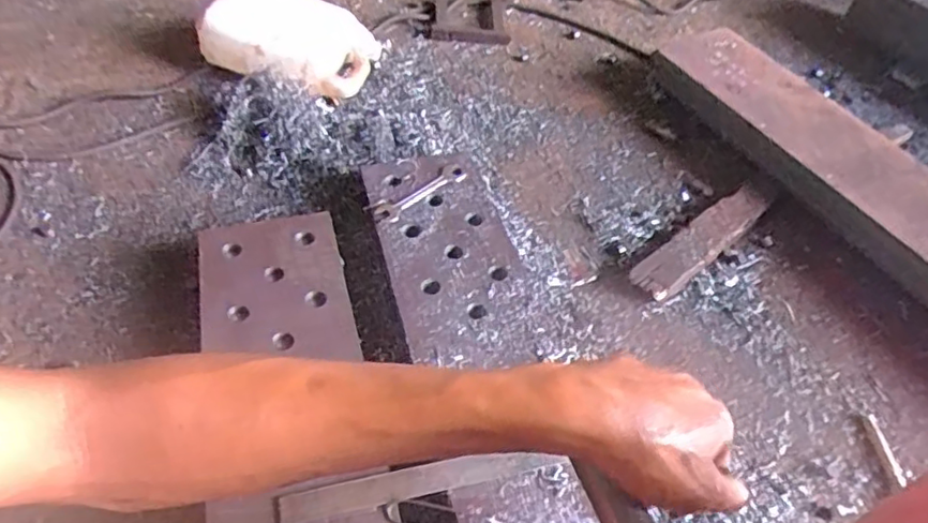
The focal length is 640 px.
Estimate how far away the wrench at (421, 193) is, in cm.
100.9
